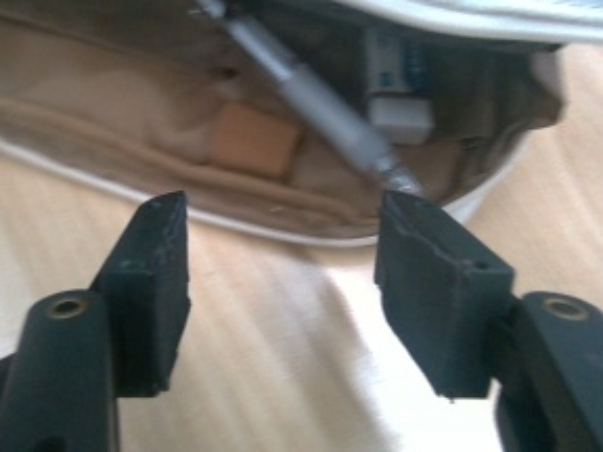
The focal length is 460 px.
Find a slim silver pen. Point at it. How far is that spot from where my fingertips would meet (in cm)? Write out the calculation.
Where the fingertips would meet: at (280, 226), depth ≈ 11.2 cm
Slim silver pen: at (356, 141), depth ≈ 13.0 cm
Ahead = object depth - fingertip depth = 13.0 - 11.2 = 1.8 cm
Right of the fingertips ≈ 2.3 cm
Down from the fingertips ≈ -2.3 cm
Total distance = √(ahead² + right² + down²) = √(1.8² + 2.3² + (-2.3)²) = 3.7 cm
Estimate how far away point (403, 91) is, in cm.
13.7
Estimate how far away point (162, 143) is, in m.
0.14
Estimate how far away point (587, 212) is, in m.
0.14
